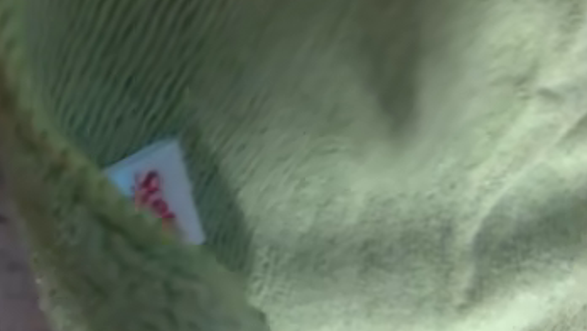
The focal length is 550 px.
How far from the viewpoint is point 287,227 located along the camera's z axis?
12.1 cm

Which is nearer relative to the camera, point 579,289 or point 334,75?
point 334,75

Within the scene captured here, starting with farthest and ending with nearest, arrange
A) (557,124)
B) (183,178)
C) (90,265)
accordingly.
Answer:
(557,124), (183,178), (90,265)

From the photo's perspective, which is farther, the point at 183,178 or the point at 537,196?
the point at 537,196

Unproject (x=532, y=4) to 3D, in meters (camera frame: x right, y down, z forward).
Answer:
(0.058, -0.039, 0.139)

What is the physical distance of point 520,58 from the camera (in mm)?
143

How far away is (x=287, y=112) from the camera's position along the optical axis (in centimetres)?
11.0

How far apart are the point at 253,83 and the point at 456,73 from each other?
56 millimetres

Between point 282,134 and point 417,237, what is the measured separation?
0.174 ft

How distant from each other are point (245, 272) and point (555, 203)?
0.349 feet

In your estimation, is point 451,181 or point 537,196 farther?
point 537,196

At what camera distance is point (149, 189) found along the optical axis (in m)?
0.096

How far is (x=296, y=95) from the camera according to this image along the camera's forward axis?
10.9cm

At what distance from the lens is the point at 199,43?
3.64 inches

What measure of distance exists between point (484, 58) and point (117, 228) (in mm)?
102

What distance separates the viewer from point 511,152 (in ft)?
0.507

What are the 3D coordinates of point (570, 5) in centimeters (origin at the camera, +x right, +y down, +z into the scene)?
(7.0, -4.1, 14.6)

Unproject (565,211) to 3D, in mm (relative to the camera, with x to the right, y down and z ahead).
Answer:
(83, 14, 175)

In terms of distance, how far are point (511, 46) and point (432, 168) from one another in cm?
3.6

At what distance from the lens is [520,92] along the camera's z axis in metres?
0.147

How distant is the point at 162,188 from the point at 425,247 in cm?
7.6

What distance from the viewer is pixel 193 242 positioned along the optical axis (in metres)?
0.108

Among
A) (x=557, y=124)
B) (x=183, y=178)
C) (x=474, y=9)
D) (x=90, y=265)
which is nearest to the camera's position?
(x=90, y=265)
